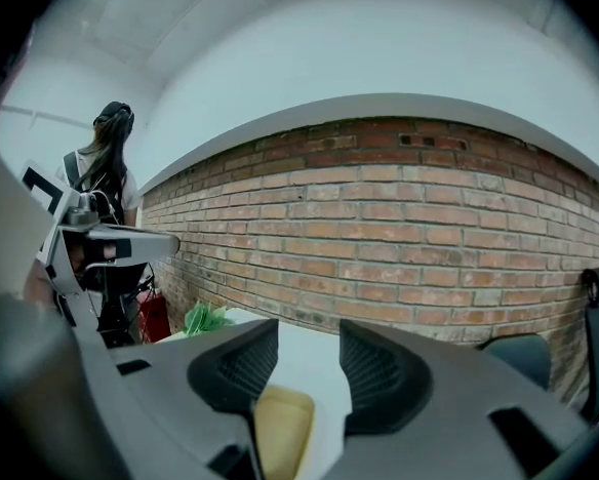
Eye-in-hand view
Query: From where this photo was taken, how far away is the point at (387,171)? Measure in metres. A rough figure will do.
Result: Around 0.39 metres
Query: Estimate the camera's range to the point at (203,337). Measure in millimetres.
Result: Around 62 millimetres
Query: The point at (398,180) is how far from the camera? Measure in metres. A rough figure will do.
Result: Around 0.37 metres
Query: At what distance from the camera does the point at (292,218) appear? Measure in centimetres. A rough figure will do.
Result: Around 51 centimetres
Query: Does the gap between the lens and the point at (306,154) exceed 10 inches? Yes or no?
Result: Yes
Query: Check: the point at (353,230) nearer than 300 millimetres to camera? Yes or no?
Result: No
